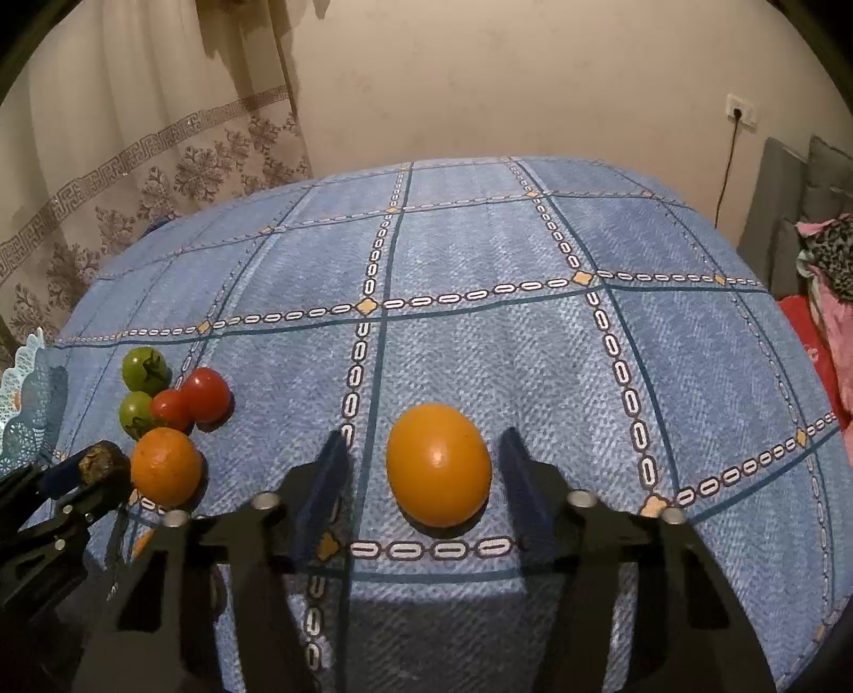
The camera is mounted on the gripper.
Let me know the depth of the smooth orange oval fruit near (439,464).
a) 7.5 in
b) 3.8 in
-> b
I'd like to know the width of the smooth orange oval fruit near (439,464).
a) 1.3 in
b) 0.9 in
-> a
